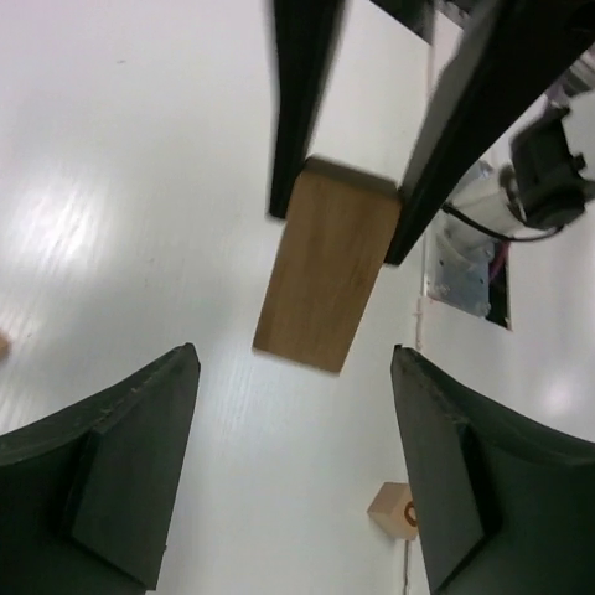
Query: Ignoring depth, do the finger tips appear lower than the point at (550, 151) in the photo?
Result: yes
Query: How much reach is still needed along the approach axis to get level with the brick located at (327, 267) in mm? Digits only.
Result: 15
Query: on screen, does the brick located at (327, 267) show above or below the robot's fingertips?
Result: above
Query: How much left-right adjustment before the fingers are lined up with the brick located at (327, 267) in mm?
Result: right: 11
